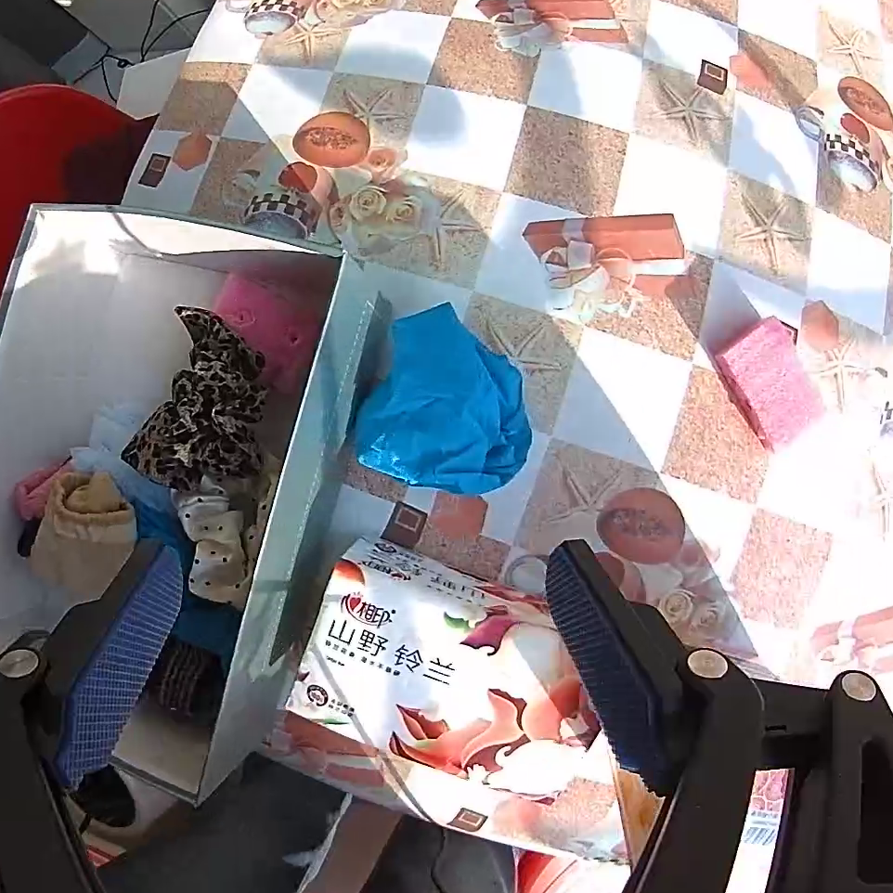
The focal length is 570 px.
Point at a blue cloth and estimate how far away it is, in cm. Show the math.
Location: (446, 419)
Edge pixels: (422, 485), (478, 342)
Span in the image = sqrt((478 - 422)**2 + (485 - 342)**2) = 154 px
True span ~ 7.3 cm
Distance = focal length * true span / span in the image = 570 * 7.3 / 154 = 27.0 cm
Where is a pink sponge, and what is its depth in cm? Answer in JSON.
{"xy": [761, 368], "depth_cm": 25.1}
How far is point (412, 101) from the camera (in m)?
0.33
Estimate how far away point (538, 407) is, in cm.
30.2
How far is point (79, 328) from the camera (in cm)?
35.5
